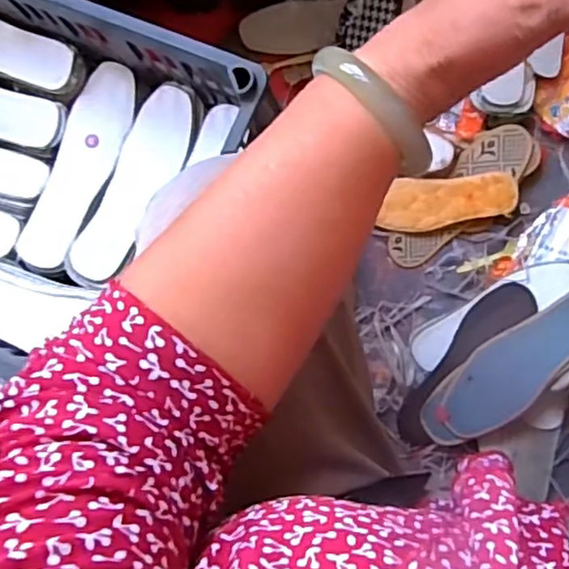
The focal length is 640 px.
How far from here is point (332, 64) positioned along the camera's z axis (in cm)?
28.9

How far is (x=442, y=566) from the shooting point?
0.867 feet

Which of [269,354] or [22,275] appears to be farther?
[22,275]

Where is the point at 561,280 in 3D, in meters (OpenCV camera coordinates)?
(0.336, -0.005, 0.751)

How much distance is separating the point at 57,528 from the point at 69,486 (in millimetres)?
17

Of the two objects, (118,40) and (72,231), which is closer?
(118,40)

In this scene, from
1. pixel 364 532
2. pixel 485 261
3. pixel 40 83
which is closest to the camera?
pixel 364 532

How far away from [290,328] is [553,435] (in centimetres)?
58.2

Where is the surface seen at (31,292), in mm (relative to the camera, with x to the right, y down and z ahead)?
(-247, 6, 656)

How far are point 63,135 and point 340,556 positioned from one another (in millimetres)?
599

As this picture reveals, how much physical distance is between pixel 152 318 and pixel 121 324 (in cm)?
1.4

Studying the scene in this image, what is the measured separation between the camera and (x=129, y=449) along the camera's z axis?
263mm

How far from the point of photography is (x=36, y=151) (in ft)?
2.460

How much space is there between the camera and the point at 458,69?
0.266m

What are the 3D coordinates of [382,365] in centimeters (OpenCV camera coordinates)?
(12.4, 9.8, 78.9)

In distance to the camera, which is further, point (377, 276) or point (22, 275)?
point (377, 276)

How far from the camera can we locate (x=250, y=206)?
0.935ft

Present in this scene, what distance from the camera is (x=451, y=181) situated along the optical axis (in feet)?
2.568

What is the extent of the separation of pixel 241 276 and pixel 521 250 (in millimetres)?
597

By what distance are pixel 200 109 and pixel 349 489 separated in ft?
1.451

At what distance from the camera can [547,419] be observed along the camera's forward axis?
2.481ft

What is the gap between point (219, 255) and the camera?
28.3 cm

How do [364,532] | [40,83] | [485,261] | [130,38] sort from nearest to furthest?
[364,532] < [130,38] < [40,83] < [485,261]
